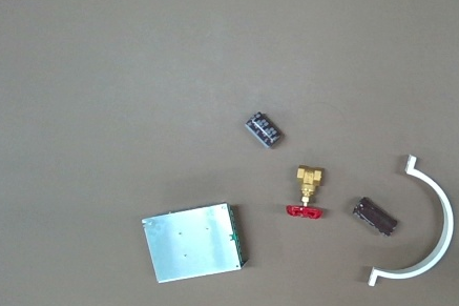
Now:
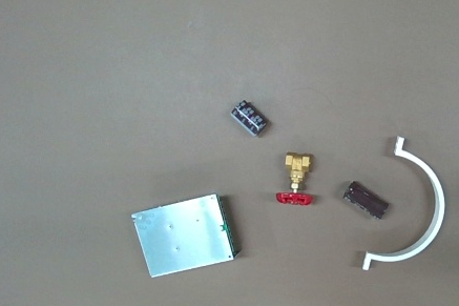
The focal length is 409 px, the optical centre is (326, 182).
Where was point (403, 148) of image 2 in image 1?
[415, 167]
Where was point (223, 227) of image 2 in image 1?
[232, 237]
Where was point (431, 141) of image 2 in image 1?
[442, 161]
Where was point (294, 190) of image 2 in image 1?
[304, 204]
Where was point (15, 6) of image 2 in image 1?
[37, 9]
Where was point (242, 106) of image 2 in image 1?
[257, 118]
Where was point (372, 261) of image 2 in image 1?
[378, 277]
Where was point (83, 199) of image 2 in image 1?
[94, 201]
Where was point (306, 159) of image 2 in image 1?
[317, 173]
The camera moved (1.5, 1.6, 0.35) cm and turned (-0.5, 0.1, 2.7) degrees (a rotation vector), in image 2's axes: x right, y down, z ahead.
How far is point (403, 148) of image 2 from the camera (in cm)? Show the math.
Same point in image 1: (415, 167)
Lens distortion: small
Without the rotation = (415, 167) rotated by (0.5, -0.1, -2.7) degrees = (413, 159)
Shift in y = 159 − 148 = 11 px
Pixels from centre = 159 − 182 = -23 px
Depth = (focal length × move down − pixels from centre × move ahead) / shift = (409 × 1.6 − (-23) × 0.35) / 11 = (654.4 − (-8.05)) / 11 = 662.45 / 11 = 60.2 cm
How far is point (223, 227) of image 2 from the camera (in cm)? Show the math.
Same point in image 1: (232, 237)
Lens distortion: small
Without the rotation = (232, 237) rotated by (0.5, -0.1, -2.7) degrees = (234, 238)
Shift in x = 234 − 223 = 11 px
Pixels from centre = 234 − 326 = -92 px
Depth = (focal length × move right − pixels from centre × move ahead) / shift = (409 × 1.5 − (-92) × 0.35) / 11 = (613.5 − (-32.2)) / 11 = 645.7 / 11 = 58.7 cm
